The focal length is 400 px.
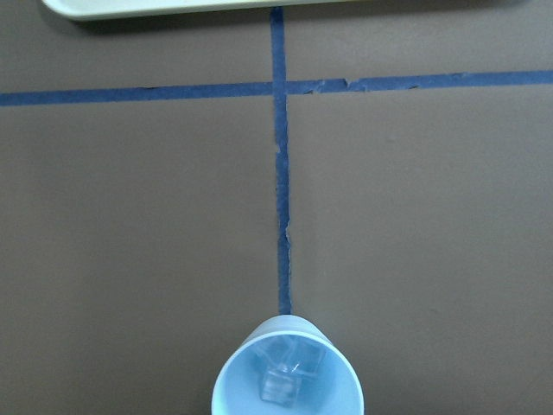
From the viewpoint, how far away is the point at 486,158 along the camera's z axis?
0.941 feet

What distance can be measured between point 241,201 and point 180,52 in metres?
0.119

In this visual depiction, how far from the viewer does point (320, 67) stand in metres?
0.292

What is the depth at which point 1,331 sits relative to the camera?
29.1 centimetres

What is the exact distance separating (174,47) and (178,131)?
6.3 centimetres

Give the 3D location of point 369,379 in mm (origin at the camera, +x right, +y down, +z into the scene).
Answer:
(65, 123, 283)

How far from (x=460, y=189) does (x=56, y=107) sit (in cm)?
30.2

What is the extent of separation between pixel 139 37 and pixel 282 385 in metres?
0.270

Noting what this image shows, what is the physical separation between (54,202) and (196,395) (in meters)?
0.174

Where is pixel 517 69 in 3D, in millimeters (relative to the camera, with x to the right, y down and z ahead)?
(173, -99, 288)

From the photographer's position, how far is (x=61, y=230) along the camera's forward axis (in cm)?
29.3

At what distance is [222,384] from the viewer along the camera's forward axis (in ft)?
0.686

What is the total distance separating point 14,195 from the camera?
294mm

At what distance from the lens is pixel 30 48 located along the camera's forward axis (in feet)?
0.976

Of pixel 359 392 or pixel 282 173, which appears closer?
pixel 359 392

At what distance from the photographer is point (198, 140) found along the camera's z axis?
0.959ft

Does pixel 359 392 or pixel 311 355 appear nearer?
pixel 359 392

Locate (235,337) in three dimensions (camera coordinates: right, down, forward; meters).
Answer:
(-0.030, 0.094, 0.287)

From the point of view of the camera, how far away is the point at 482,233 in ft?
0.935

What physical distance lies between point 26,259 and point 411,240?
0.281 meters
